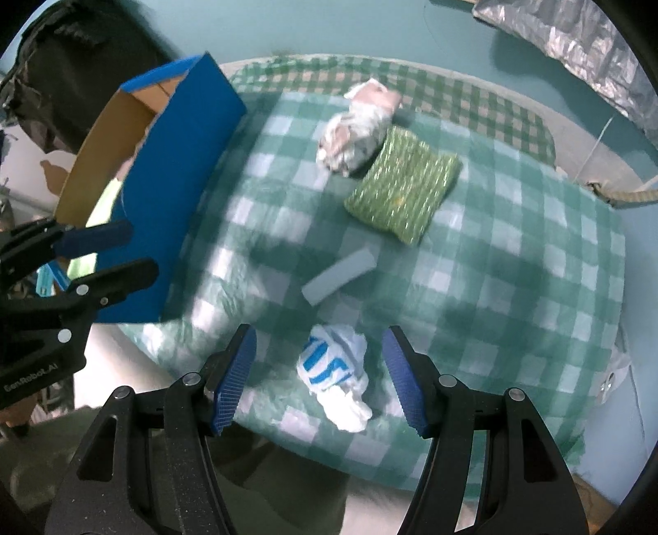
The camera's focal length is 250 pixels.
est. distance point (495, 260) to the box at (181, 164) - 33.4 cm
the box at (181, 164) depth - 22.9 cm
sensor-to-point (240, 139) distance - 28.4 cm
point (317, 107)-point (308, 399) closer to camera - point (308, 399)
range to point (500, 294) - 19.3 cm
